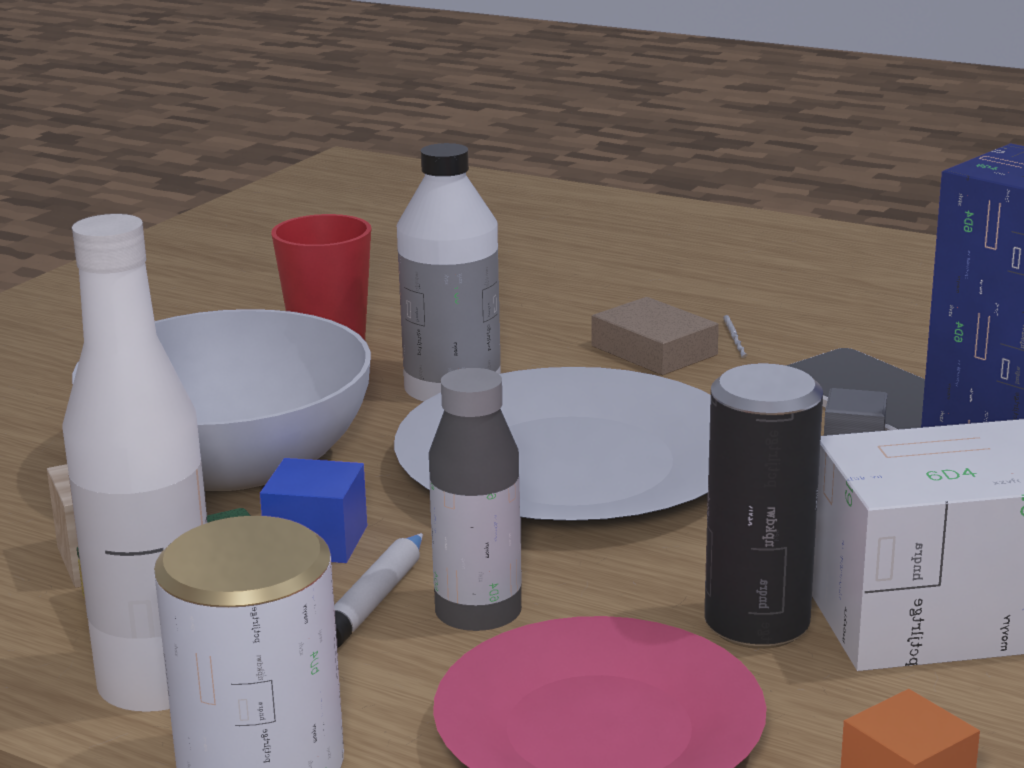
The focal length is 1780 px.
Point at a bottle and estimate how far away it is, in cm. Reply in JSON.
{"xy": [475, 505], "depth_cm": 87.1}
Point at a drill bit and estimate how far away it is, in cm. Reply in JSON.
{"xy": [734, 335], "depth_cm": 124.7}
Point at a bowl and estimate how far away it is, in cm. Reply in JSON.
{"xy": [264, 382], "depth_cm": 113.4}
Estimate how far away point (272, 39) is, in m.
5.843
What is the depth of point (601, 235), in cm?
145.9
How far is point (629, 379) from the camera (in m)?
1.145
